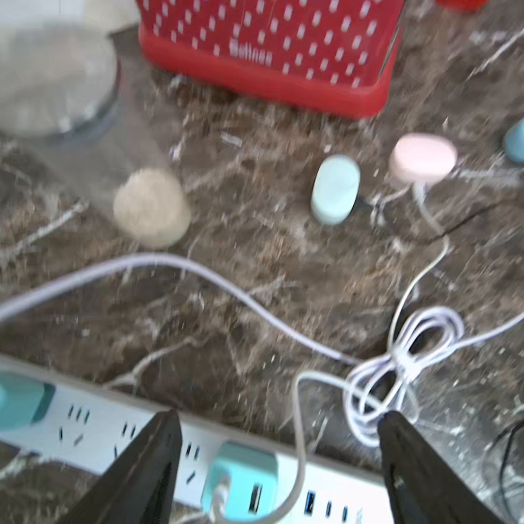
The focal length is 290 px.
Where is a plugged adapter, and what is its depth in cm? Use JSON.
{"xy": [243, 466], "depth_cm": 16.4}
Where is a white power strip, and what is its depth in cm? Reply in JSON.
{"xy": [92, 421], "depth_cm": 20.9}
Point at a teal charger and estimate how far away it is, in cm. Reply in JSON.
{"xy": [16, 397], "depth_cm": 18.2}
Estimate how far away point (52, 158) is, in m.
0.152
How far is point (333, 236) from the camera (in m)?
0.286
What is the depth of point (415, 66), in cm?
35.0
